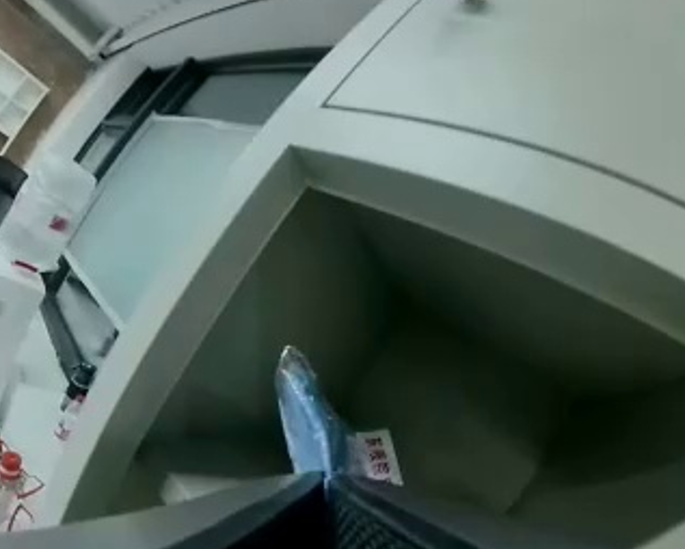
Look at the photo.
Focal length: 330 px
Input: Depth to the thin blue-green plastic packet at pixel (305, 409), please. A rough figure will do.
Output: Somewhere near 5 inches.
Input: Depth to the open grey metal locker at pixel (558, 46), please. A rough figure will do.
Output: Somewhere near 6 inches.
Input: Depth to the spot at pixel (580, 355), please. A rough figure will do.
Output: Somewhere near 9 inches.
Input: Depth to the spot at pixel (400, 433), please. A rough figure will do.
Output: Somewhere near 18 inches.
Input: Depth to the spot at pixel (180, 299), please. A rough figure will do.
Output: Somewhere near 6 inches.
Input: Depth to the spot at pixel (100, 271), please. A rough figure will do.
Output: Somewhere near 67 inches.
